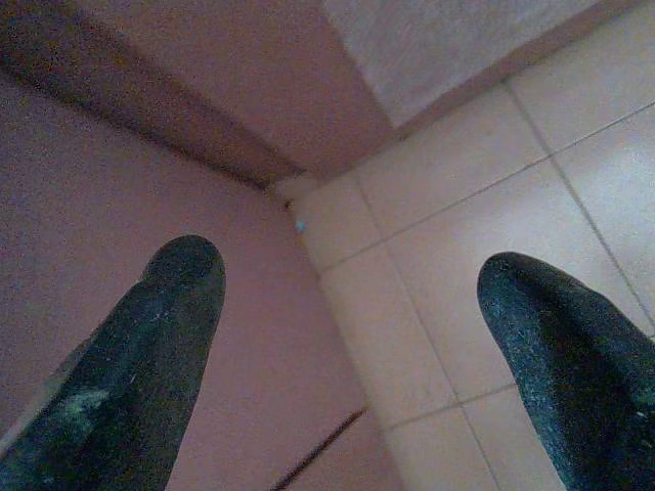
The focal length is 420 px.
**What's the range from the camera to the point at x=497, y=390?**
Roughly 63.7cm.

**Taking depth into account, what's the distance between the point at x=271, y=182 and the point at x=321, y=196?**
Looks like 12.6cm.

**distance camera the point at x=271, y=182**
70.5cm from the camera.

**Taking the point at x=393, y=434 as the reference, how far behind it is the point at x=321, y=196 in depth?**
by 11.1cm

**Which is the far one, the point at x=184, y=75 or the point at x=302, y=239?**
That would be the point at x=302, y=239.

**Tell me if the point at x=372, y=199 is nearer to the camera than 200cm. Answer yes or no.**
yes

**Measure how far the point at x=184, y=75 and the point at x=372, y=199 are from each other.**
It's about 43.9cm.

